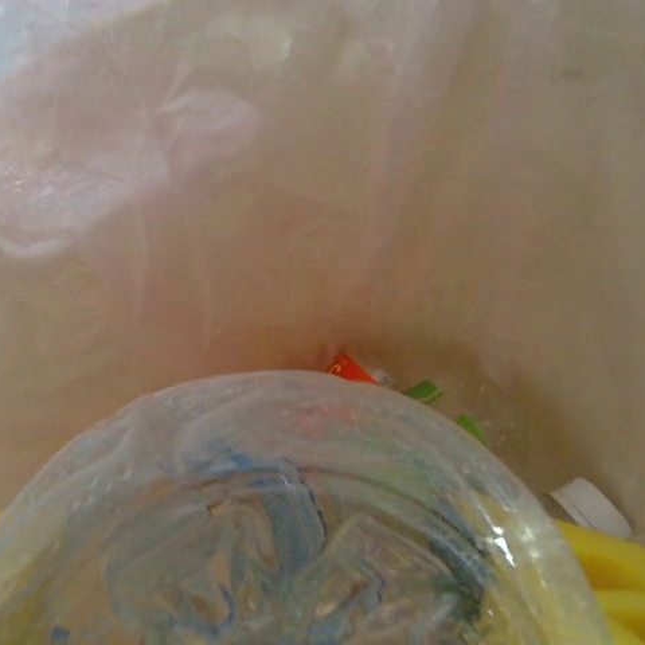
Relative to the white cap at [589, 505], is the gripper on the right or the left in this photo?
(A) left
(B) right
A
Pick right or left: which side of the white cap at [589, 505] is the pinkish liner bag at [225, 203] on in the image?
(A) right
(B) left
B
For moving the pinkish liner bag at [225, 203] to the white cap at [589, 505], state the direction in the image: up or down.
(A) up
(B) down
B
